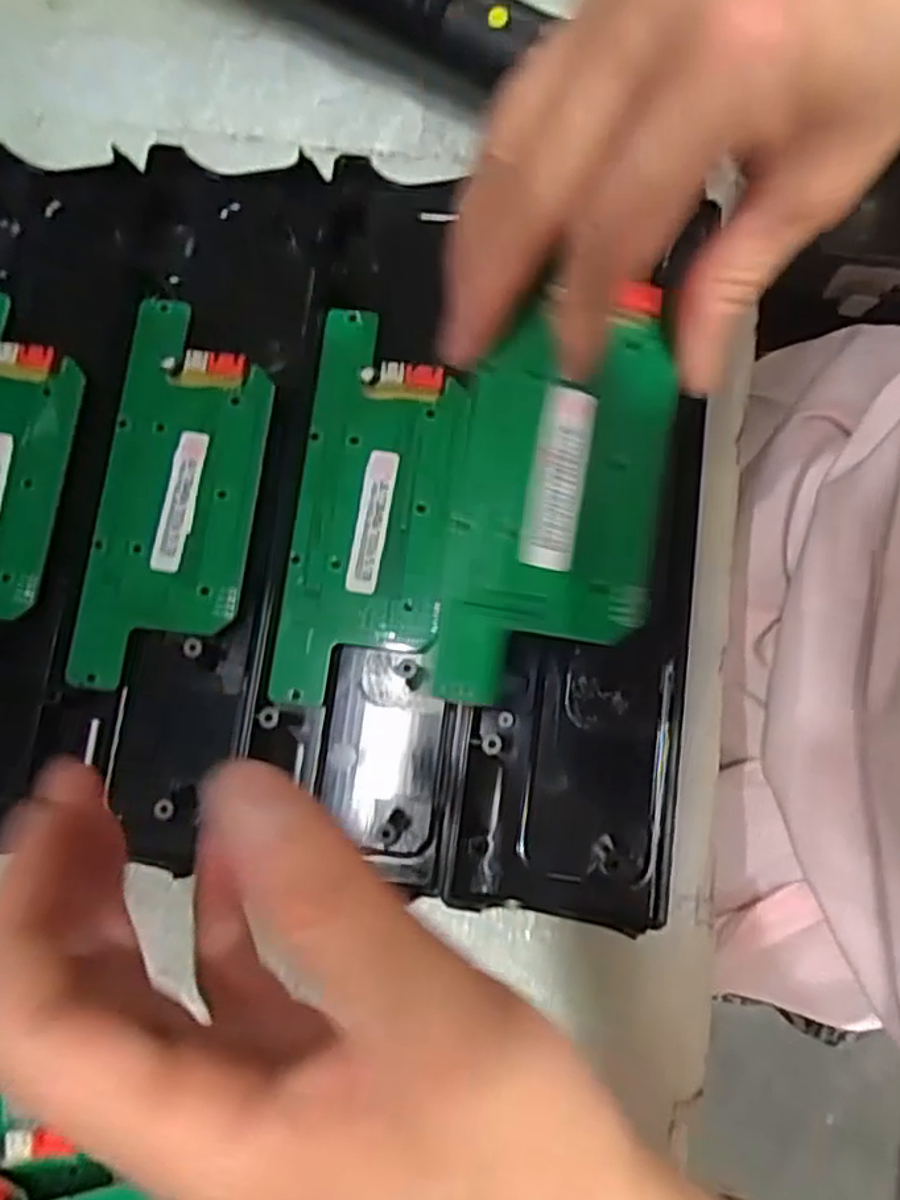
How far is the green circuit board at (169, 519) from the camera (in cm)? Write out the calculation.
Endpoints: (188, 305), (110, 692)
Real span ≈ 13.5 cm
Span in pixels = sqrt((188 - 110)^2 + (692 - 305)^2) = 395 px
Focal length ≈ 780 px
Depth = focal length * real span / span in pixels = 780 * 13.5 / 395 = 26.7 cm
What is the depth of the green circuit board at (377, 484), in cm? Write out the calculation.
Endpoints: (375, 315), (313, 708)
Real span ≈ 13.5 cm
Span in pixels = sqrt((375 - 313)^2 + (708 - 315)^2) = 398 px
Depth = focal length * real span / span in pixels = 780 * 13.5 / 398 = 26.5 cm
